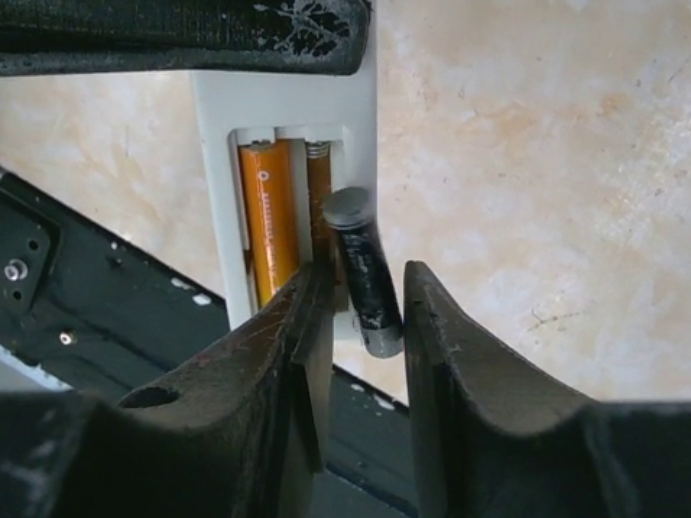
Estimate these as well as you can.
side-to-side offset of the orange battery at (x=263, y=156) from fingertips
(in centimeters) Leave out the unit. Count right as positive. -1.9
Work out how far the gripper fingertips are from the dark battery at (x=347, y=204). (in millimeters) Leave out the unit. 25
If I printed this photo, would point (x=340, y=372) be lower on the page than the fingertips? yes
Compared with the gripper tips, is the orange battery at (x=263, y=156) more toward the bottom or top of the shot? top
